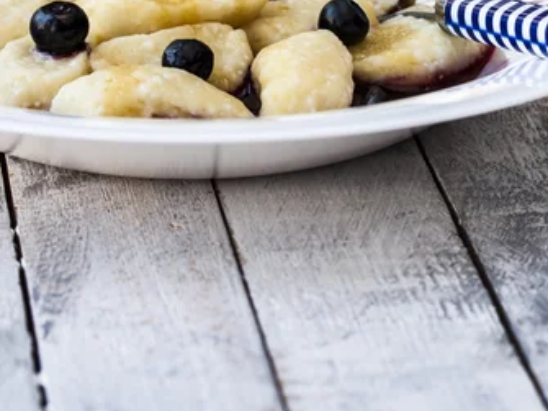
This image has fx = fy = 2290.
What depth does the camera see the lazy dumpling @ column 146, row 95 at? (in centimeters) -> 54.5
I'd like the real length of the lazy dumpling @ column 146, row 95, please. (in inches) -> 1.7
